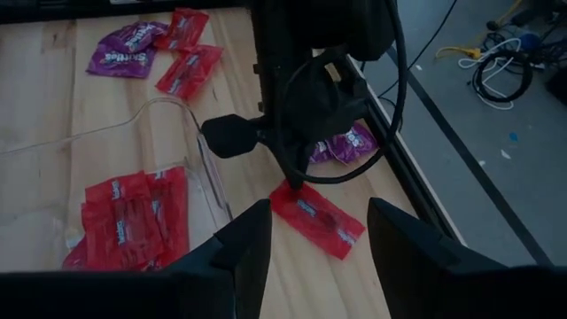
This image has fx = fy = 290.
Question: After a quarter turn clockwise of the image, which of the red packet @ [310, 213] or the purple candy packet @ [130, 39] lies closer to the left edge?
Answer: the red packet

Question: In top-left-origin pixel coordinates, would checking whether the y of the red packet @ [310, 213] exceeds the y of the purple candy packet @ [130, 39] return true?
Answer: yes

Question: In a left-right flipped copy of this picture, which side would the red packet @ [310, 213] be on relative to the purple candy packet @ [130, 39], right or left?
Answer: left

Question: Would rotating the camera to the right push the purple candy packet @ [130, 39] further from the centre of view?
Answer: yes

